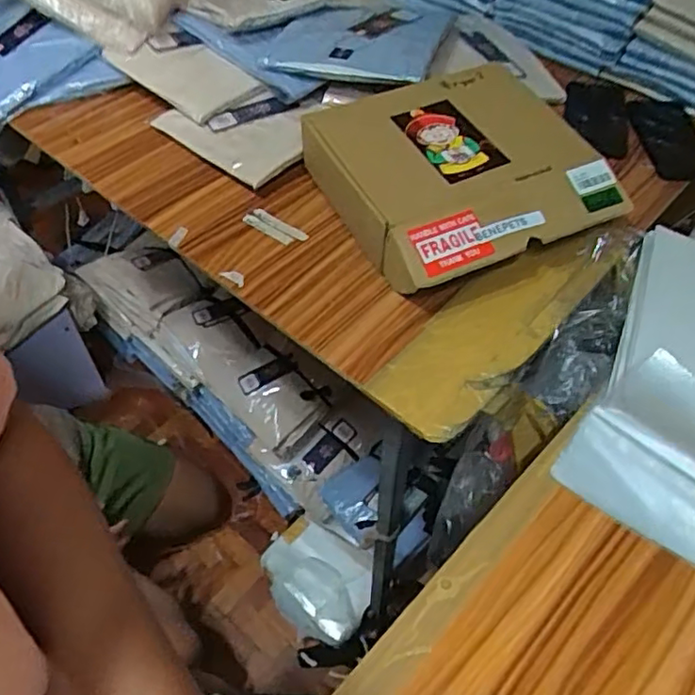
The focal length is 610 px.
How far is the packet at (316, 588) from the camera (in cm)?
123.9
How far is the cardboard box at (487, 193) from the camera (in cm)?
67.8
